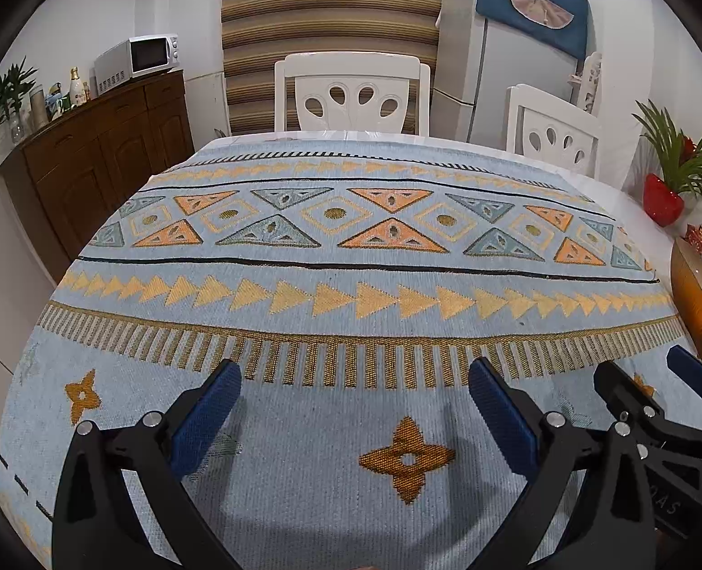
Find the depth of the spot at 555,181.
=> 37.7 cm.
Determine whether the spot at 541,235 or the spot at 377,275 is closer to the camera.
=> The spot at 377,275.
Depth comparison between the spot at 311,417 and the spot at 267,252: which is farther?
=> The spot at 267,252.
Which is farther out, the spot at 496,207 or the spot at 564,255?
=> The spot at 496,207.
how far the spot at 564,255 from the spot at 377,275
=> 19.7 cm.
